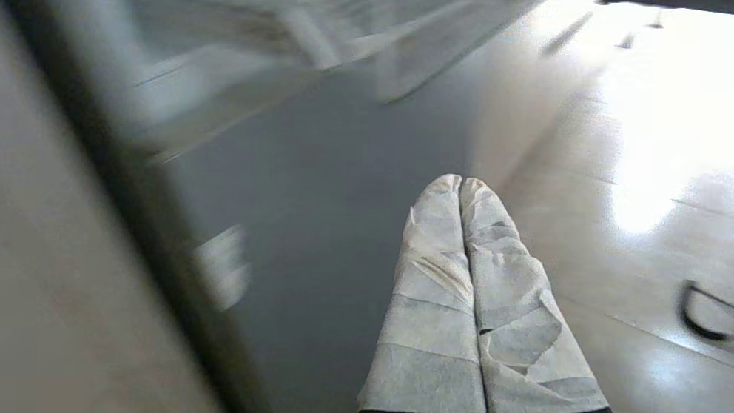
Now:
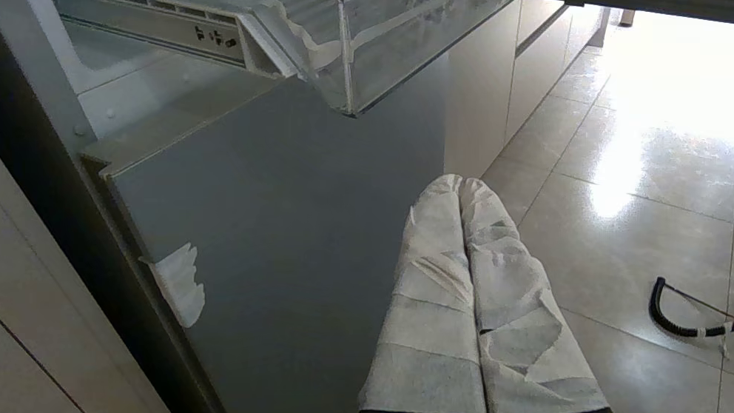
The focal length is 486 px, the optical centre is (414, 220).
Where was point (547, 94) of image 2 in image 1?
[577, 96]
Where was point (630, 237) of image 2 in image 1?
[660, 239]
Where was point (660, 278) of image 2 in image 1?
[689, 281]
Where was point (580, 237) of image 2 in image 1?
[607, 238]
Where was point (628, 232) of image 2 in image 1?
[657, 234]
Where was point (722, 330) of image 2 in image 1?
out of view
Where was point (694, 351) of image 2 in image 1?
[724, 356]
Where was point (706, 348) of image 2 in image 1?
out of view
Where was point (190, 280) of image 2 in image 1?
[230, 262]
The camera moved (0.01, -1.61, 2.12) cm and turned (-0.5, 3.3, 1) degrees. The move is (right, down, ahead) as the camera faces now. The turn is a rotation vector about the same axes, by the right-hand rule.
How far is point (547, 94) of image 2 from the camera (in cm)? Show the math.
In image 1: (577, 96)
Lens distortion: small
Corrected for the turn = (577, 96) rotated by (0.5, -3.3, -1) degrees = (545, 91)
Disparity in y = 91 - 94 = -3 px, too small to triangulate
Depth ≈ 186.1 cm
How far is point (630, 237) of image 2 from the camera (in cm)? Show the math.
In image 1: (660, 239)
Lens distortion: small
Corrected for the turn = (660, 239) rotated by (0.5, -3.3, -1) degrees = (626, 230)
Disparity in y = 230 - 237 = -7 px, too small to triangulate
Depth ≈ 138.9 cm
